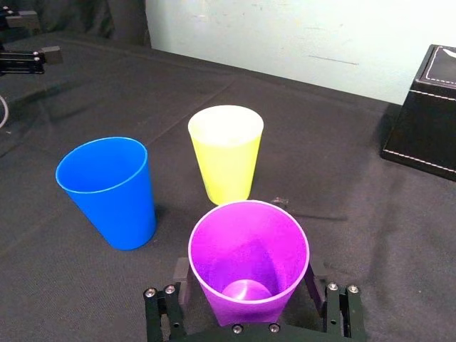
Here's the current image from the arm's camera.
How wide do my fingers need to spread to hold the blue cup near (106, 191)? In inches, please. approximately 2.3 inches
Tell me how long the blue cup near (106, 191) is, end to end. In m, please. approximately 0.091 metres
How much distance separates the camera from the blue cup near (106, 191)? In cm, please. approximately 18.1 centimetres
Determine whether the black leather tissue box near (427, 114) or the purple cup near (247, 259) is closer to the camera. the purple cup
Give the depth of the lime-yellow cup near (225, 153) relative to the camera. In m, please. approximately 0.220 metres
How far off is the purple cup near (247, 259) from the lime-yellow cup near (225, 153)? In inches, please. approximately 3.2 inches
